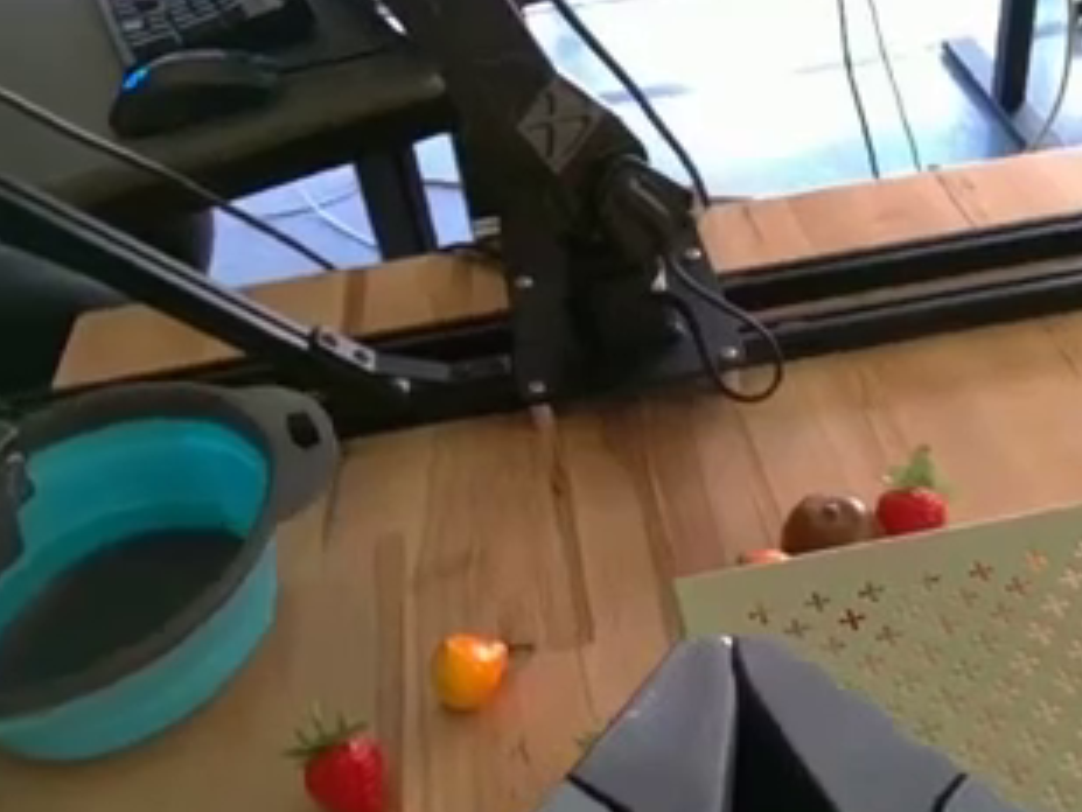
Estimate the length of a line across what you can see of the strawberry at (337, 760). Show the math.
Actual size ≈ 4.7 cm
Opposite edges: (305, 728), (384, 807)
Apparent size = √((384 − 305)² + (807 − 728)²) = 112 px
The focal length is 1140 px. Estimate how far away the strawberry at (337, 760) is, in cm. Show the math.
Depth = focal length × actual size / apparent size = 1140 × 4.7 / 112 = 47.8 cm
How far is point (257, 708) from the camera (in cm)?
50.7
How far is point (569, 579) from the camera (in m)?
0.545
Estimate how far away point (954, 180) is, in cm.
77.4
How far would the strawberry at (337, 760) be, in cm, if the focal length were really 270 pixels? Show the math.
Depth = focal length × actual size / apparent size = 270 × 4.7 / 112 = 11.3 cm
